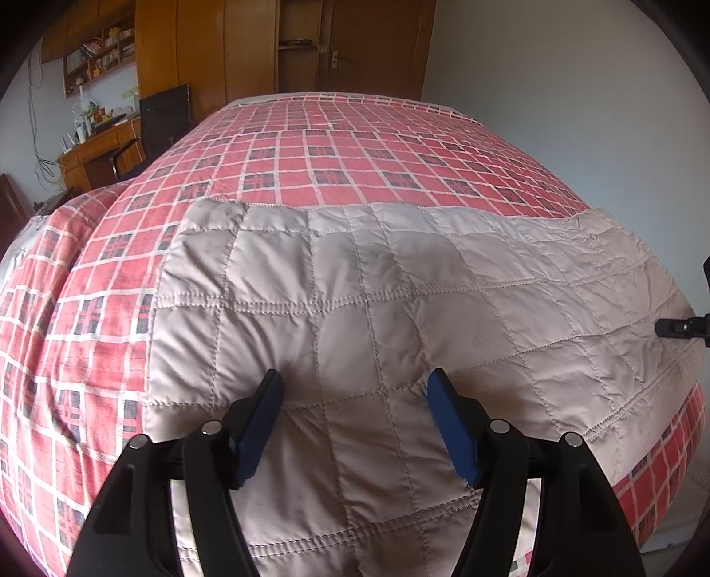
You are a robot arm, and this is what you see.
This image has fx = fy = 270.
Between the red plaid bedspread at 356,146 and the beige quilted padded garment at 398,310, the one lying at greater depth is the red plaid bedspread.
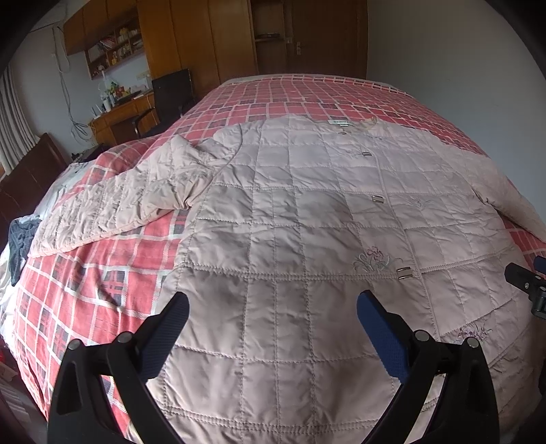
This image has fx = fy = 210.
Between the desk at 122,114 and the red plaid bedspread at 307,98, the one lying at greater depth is the desk.
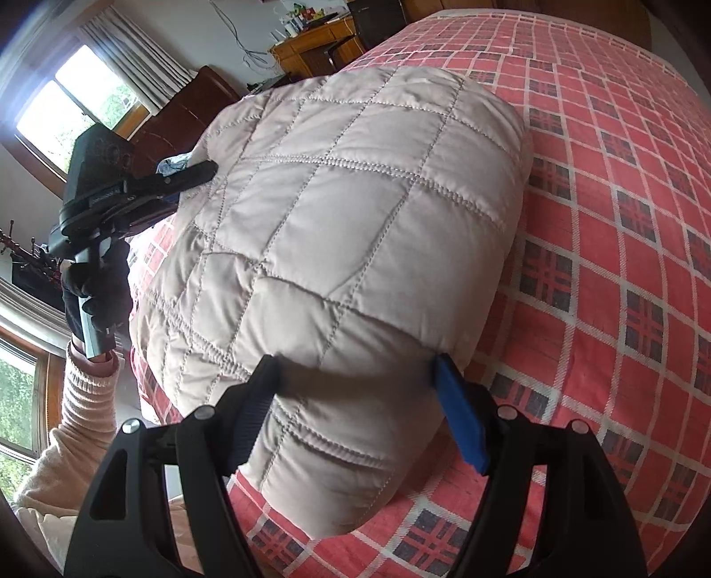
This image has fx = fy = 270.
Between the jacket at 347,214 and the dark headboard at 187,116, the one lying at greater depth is the dark headboard.
